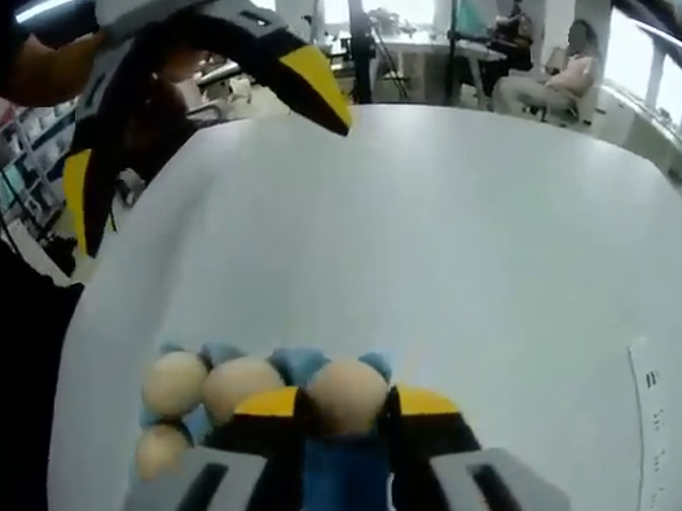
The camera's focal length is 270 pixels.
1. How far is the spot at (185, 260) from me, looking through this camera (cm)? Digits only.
22.2
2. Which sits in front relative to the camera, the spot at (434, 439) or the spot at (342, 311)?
spot at (434, 439)
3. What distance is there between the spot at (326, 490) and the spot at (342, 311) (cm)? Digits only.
11.3
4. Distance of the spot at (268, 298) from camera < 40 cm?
Yes
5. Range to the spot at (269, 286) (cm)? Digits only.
19.5
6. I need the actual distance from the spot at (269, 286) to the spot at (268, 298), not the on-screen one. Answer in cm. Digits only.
1.0
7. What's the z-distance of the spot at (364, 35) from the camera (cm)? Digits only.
46.8
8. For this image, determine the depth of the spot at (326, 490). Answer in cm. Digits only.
9.0
